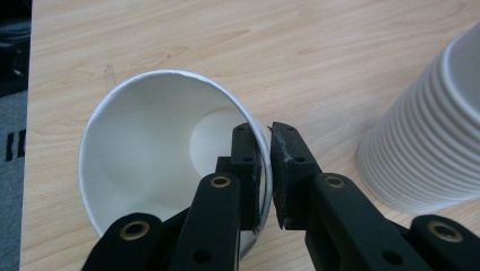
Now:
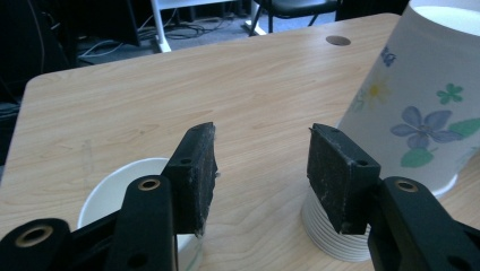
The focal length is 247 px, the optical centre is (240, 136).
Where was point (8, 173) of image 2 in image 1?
[32, 100]
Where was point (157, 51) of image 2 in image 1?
out of view
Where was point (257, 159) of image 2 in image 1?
[305, 92]
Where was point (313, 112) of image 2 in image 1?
[374, 34]
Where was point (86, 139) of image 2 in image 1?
[108, 63]
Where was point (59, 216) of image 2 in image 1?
[91, 148]
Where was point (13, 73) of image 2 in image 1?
out of view
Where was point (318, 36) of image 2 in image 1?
out of view
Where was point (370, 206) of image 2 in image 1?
on the gripper
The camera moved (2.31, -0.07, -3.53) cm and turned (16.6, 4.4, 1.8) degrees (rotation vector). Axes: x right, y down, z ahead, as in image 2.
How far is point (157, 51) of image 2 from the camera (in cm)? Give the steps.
In image 1: out of view, so can't triangulate
Estimated depth ≈ 171.1 cm
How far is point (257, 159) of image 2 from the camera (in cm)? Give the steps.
In image 1: (305, 92)
Lens distortion: small
With the camera's turn undone = (305, 92) rotated by (-16.6, -4.4, -1.8) degrees = (284, 163)
Shift in x = 284 - 257 = 27 px
Pixels from centre = 284 - 240 = 44 px
Depth = (focal length * move right - pixels from centre * move ahead) / shift = (247 * 2.31 - 44 * (-3.53)) / 27 = (570.57 - (-155.32)) / 27 = 725.89 / 27 = 26.9 cm
